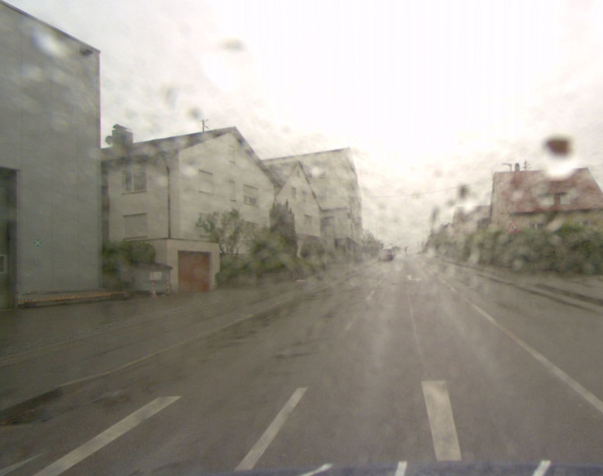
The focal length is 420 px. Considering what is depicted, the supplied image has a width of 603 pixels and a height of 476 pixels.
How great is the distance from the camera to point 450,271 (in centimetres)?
2615

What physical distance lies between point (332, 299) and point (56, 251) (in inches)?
437

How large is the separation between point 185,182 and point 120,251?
7.59 meters

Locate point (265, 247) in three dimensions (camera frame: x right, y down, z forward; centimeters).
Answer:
(-168, 55, 2572)

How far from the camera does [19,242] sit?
18108 mm

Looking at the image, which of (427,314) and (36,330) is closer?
(427,314)

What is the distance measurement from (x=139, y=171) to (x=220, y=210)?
16.5 ft

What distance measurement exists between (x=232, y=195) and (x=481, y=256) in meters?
19.2

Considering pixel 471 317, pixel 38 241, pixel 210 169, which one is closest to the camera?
pixel 471 317

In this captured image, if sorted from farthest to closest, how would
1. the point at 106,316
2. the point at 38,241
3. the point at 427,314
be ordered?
1. the point at 38,241
2. the point at 106,316
3. the point at 427,314

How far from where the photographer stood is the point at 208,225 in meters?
28.2

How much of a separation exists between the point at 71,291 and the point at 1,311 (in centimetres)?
223

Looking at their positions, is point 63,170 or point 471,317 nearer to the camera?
point 471,317

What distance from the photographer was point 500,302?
11251 millimetres

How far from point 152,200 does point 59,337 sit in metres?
18.4

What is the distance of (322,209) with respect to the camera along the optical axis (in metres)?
53.7

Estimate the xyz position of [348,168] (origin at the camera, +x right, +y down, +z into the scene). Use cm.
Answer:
(723, -977, 5965)

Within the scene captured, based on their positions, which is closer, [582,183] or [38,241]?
[38,241]

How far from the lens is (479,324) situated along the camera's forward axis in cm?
819

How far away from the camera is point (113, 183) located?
29.7 m

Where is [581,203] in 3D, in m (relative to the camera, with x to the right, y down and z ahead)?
(28.39, -3.53, 37.47)

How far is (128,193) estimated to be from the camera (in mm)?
29159

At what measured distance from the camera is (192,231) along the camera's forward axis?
27.7 meters
